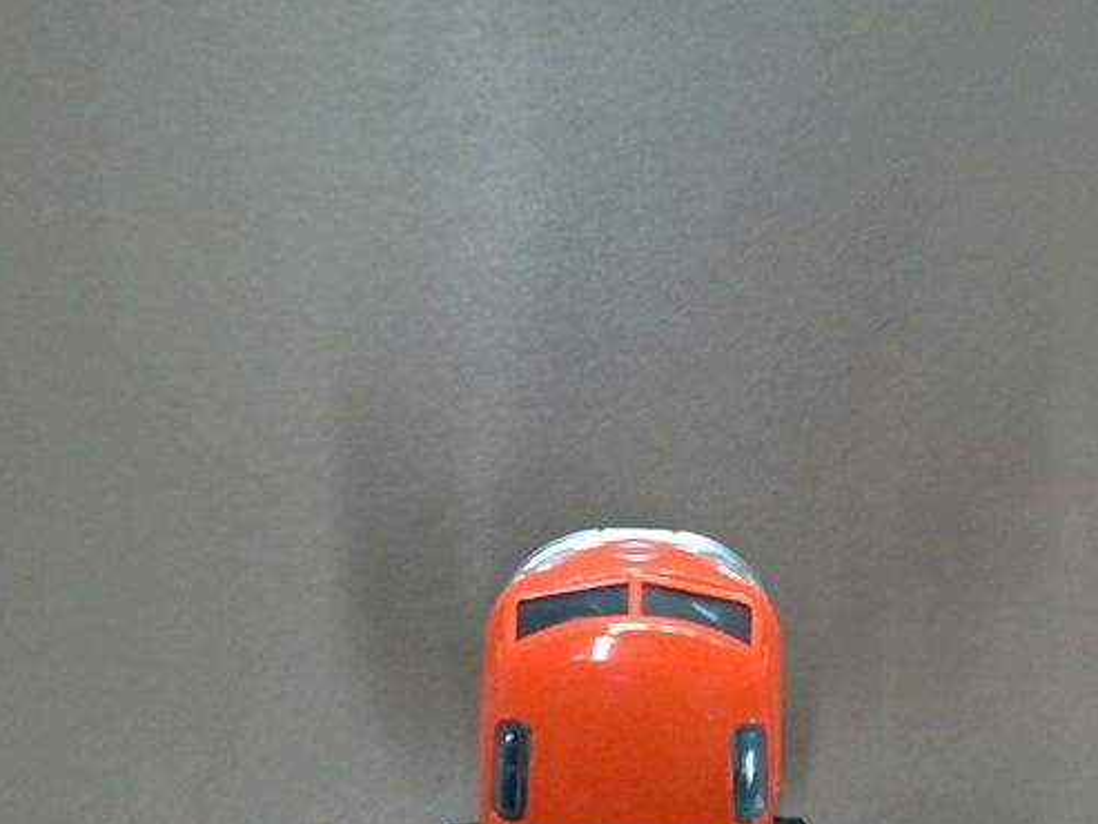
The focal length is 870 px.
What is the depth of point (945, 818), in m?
0.170
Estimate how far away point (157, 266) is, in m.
0.159
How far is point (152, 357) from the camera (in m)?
0.159
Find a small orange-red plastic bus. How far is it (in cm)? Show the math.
Pixel: (631, 729)
Edge pixels: (482, 796), (776, 796)
Span in pixels = 776 - 482 = 294 px
Real span ≈ 4.3 cm
Distance = focal length × real span / span in pixels = 870 × 4.3 / 294 = 12.7 cm
